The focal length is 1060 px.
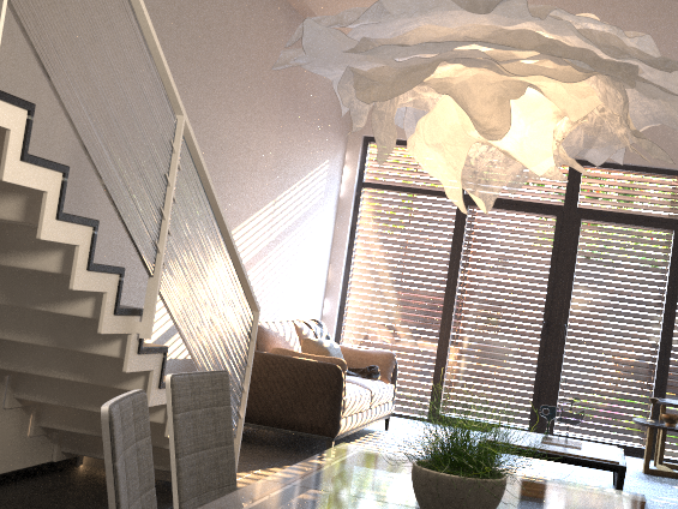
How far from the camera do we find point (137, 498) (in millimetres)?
2415

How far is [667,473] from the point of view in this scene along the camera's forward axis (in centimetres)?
936

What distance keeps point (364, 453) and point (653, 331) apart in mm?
7869

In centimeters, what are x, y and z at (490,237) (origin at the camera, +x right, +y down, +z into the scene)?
(159, -18, 1111)

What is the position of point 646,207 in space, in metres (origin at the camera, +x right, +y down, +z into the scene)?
(3.14, -0.49, 10.75)

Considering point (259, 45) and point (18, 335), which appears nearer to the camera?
point (18, 335)

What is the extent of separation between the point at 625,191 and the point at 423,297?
7.77ft

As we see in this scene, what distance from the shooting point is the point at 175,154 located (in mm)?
4691

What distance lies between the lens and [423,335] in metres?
11.2

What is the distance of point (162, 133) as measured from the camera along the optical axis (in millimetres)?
4539

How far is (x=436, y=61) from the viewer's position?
2.30 meters

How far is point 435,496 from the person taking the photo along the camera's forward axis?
2.55 metres

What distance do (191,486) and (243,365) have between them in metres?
2.90

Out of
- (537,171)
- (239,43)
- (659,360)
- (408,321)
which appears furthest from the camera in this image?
(408,321)

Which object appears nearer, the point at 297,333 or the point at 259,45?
the point at 259,45

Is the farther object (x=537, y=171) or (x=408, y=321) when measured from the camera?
(x=408, y=321)

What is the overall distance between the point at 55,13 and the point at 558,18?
1.96m

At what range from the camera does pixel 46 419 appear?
18.8 feet

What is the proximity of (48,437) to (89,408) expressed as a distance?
2.29ft

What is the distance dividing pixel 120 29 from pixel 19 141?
0.71m

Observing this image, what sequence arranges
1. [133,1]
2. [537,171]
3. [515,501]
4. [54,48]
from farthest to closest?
[133,1] → [54,48] → [515,501] → [537,171]

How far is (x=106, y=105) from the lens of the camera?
4.02 metres

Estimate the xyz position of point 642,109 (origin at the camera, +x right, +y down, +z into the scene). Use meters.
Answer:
(0.78, -0.37, 2.68)
